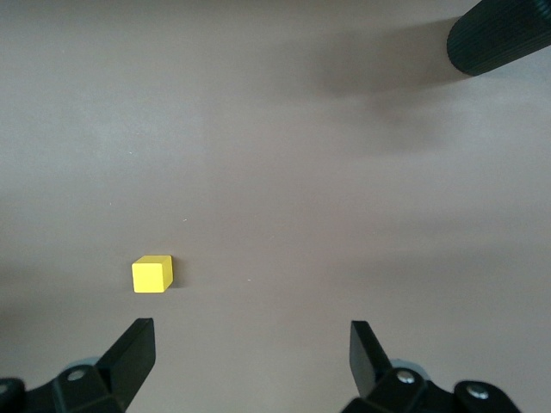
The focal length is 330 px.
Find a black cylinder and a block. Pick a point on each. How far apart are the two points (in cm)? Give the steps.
Black cylinder: at (498, 32), depth ≈ 39.5 cm
Block: at (151, 270), depth ≈ 53.0 cm
Difference across the image ≈ 55.9 cm
Depth difference = 53.0 - 39.5 = 13.5 cm
Straight-line distance = √(difference across the image² + depth difference²) = √(55.9² + 13.5²) = 57.5 cm
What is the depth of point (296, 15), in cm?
52.2
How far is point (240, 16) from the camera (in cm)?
52.4
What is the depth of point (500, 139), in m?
0.545
